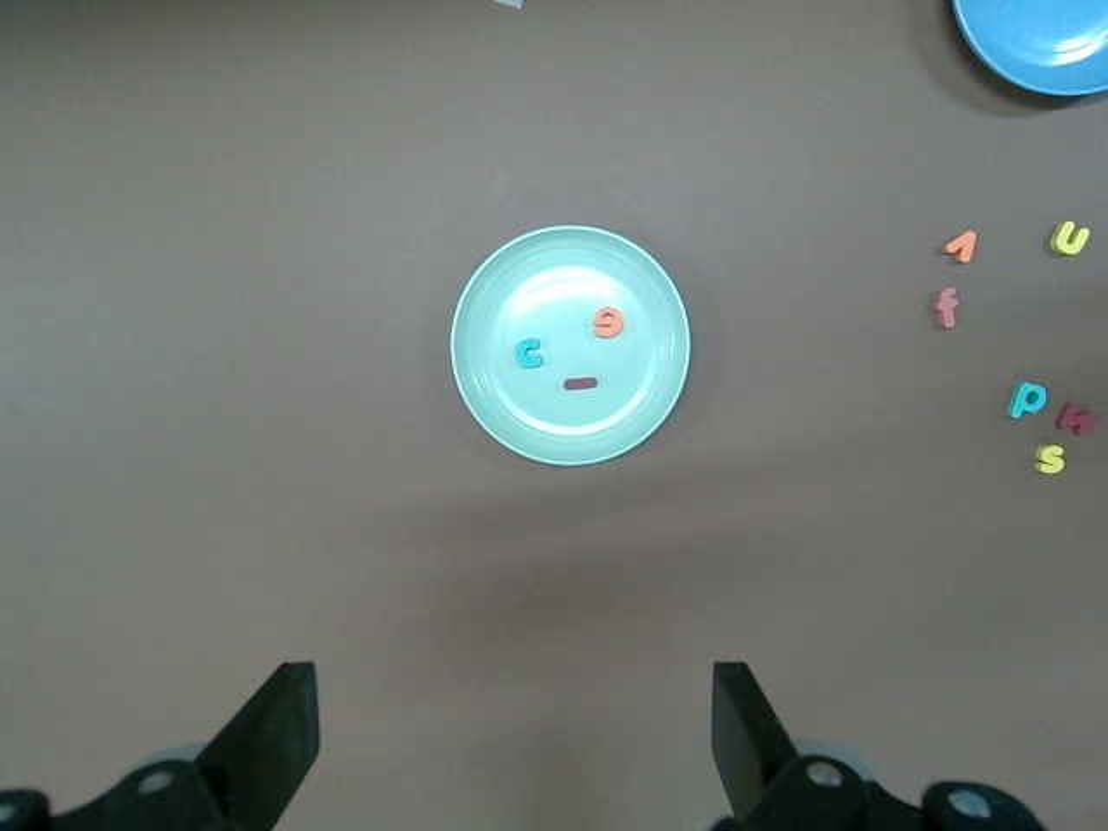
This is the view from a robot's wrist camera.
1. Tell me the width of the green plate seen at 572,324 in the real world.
19.6 cm
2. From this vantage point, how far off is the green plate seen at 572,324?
57.2 cm
